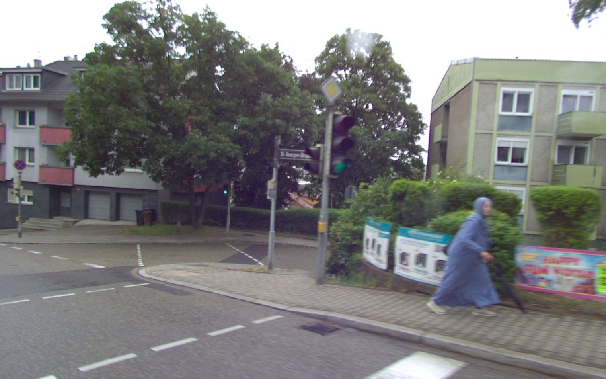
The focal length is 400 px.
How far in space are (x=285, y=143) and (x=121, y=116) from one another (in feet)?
24.5

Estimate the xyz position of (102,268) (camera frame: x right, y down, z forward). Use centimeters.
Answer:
(-577, 221, 1138)

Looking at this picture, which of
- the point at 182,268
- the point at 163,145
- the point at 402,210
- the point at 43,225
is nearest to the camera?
the point at 402,210

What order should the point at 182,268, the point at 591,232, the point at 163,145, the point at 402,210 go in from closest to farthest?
the point at 591,232 < the point at 402,210 < the point at 182,268 < the point at 163,145

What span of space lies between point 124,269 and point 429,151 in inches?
1107

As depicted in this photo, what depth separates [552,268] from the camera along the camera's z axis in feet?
17.1

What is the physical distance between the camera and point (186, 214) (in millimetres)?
25089

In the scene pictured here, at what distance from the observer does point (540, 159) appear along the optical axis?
2238cm

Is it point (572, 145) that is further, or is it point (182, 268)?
point (572, 145)

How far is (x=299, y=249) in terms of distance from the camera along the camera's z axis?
2008cm

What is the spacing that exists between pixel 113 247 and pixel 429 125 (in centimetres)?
2613

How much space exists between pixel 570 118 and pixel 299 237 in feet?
51.8

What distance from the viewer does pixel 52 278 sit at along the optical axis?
9210 mm

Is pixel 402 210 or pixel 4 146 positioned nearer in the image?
pixel 402 210

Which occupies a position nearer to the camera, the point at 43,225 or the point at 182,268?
the point at 182,268

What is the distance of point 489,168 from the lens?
74.3 feet

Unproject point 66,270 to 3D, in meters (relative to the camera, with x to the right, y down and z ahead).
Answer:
(-6.29, 2.11, 10.52)

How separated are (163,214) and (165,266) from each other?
14349 millimetres

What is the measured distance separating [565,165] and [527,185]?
7.41 ft

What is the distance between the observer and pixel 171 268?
11636 mm

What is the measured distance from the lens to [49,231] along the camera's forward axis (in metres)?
27.5

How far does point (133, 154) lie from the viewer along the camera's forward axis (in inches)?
810

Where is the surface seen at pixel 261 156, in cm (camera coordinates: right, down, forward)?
(-215, -165, 2062)
